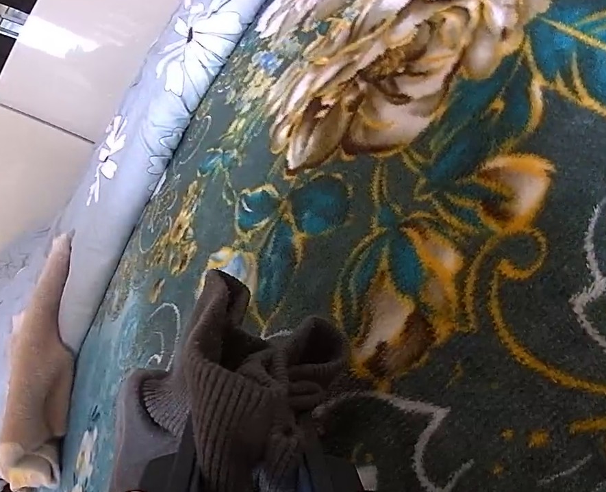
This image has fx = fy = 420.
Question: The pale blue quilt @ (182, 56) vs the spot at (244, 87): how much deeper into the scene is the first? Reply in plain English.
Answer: Just about 87 mm.

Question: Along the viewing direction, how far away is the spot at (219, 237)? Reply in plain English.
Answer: Roughly 303 mm.

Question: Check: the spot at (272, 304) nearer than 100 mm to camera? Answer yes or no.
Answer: no

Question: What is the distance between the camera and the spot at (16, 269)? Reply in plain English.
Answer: Approximately 1001 mm.

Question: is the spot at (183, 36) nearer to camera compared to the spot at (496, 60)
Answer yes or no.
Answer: no

